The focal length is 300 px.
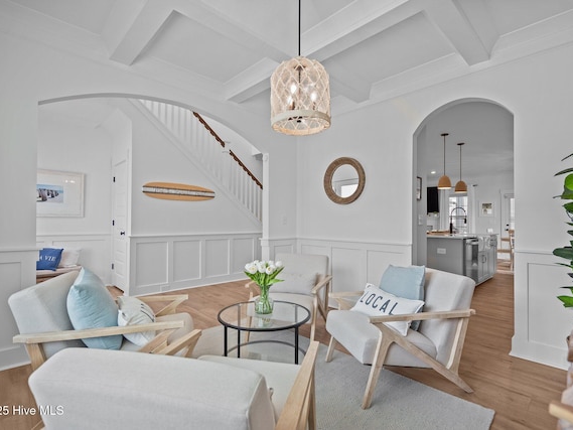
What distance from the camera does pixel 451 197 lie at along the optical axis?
1072 centimetres

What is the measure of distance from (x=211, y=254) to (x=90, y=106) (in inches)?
117

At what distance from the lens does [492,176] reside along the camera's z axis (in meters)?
9.27

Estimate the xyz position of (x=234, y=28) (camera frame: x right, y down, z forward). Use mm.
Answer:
(-422, -1512, 2469)

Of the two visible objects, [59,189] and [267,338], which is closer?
[267,338]

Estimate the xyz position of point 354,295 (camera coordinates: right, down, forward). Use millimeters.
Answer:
(607, 711, 2655)

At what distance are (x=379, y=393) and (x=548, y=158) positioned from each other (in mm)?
2356

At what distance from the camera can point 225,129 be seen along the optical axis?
692 centimetres

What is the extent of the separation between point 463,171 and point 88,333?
988cm

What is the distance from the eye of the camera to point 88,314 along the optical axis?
1734mm

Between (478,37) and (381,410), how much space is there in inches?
119

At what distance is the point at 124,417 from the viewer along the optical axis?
705 mm

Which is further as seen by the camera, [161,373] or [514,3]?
[514,3]

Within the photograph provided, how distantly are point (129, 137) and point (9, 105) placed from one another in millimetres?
2301

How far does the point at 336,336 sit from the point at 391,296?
52 centimetres

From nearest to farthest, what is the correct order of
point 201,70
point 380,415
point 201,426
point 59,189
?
1. point 201,426
2. point 380,415
3. point 201,70
4. point 59,189

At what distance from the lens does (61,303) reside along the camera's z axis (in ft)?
5.89

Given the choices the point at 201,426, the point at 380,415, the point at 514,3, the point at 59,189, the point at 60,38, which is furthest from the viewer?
the point at 59,189

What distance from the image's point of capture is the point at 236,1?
234 cm

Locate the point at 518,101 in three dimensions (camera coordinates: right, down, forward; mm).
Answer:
(2084, -1023, 2667)

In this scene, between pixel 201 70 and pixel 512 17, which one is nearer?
pixel 512 17

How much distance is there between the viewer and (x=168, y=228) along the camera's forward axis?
5056mm

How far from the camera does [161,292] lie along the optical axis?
16.1 feet
